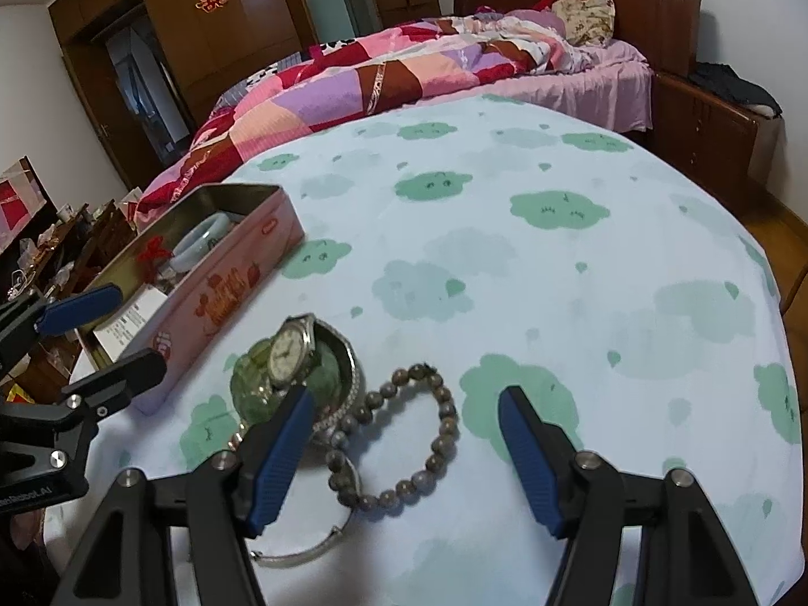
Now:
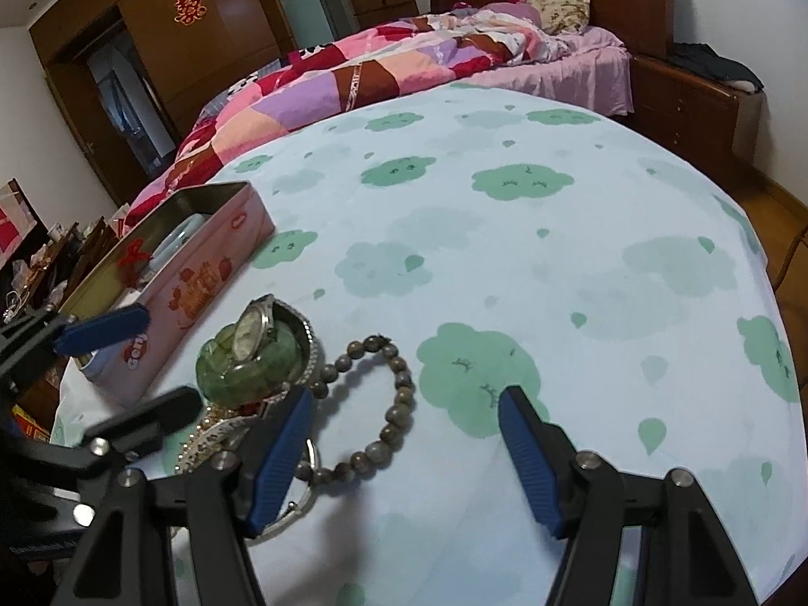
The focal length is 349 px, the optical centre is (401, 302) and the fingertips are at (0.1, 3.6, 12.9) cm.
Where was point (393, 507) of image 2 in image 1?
[436, 534]
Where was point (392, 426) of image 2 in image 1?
[438, 456]
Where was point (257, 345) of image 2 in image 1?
[298, 366]
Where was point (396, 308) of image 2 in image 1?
[437, 334]
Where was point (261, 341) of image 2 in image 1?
[302, 362]
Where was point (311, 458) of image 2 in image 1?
[356, 484]
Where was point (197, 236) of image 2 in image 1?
[227, 241]
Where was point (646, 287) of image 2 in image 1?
[675, 329]
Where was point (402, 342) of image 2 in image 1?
[445, 371]
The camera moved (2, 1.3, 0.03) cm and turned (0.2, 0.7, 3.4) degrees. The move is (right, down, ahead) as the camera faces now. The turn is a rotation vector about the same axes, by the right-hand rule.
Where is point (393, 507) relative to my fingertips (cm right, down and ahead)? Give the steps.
Same point in image 1: (436, 534)
Lens distortion: too large to triangulate
Estimated depth ≈ 11.0 cm
Right of the camera ≈ -0.3 cm
Down from the camera ≈ 7.4 cm
Offset = (right, down, depth) − fingertips = (-0.3, 7.4, 11.0) − (0.1, 3.6, 12.9) = (-0.4, 3.8, -1.9) cm
Would closing now pinch that exact spot? no
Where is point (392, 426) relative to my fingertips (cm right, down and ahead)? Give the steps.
Same point in image 1: (438, 456)
Lens distortion: small
Corrected for the turn = (438, 456) rotated by (-0.2, -0.7, -3.4) degrees = (443, 455)
Parallax in x = 443 − 392 = 51 px
Pixels from centre = 443 − 401 = 42 px
Depth = (focal length × move right − pixels from centre × move ahead) ÷ parallax = (349 × 2 − 42 × 0.03) ÷ 51 = (698 − 1.26) ÷ 51 = 696.74 ÷ 51 = 13.7 cm
Right of the camera ≈ -0.4 cm
Down from the camera ≈ 5.1 cm
Offset = (right, down, depth) − fingertips = (-0.4, 5.1, 13.7) − (0.1, 3.6, 12.9) = (-0.5, 1.5, 0.8) cm
Would closing now pinch that exact spot? maybe
